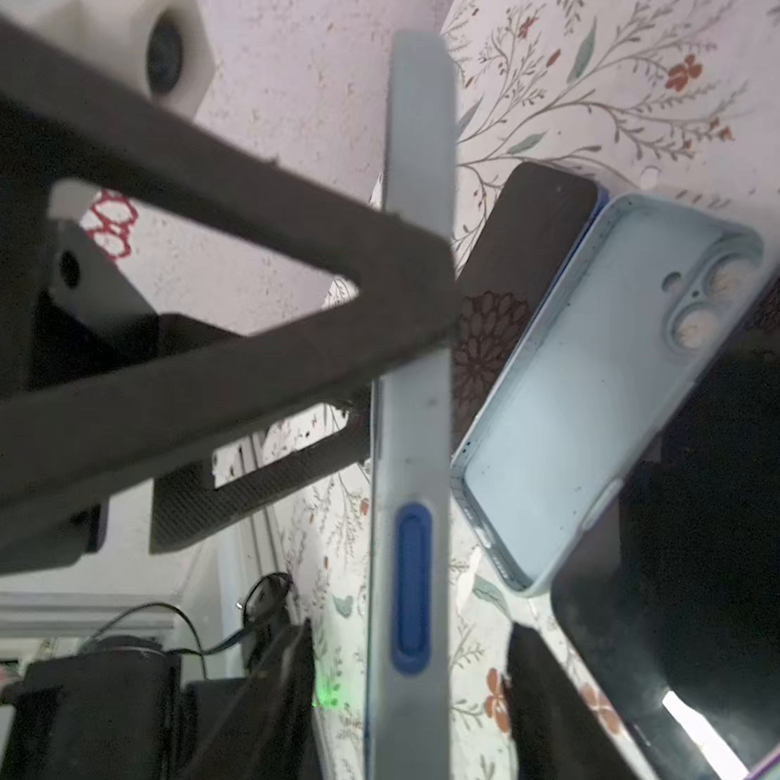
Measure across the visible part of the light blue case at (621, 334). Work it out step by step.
Real size ≈ 15.2 cm
Edge pixels: (478, 536), (707, 214)
Apparent size = √((707 − 478)² + (536 − 214)²) = 395 px
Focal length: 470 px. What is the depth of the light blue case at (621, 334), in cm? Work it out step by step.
Distance = focal length × real size ÷ apparent size = 470 × 15.2 ÷ 395 = 18.1 cm
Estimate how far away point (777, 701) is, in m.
0.118
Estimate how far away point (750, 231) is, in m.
0.152
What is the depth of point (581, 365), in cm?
19.4
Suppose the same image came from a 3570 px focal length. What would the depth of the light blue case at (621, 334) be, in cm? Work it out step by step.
Distance = focal length × real size ÷ apparent size = 3570 × 15.2 ÷ 395 = 137.4 cm
